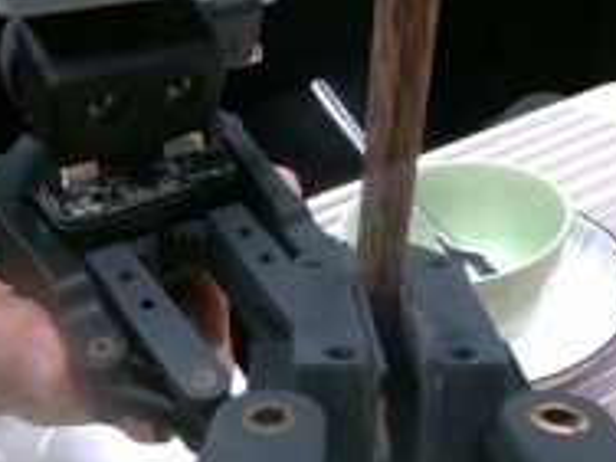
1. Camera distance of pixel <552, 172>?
543 millimetres
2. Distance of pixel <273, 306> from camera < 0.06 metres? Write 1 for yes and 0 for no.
0
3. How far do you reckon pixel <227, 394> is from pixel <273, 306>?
24 millimetres
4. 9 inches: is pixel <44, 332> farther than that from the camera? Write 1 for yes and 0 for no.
0
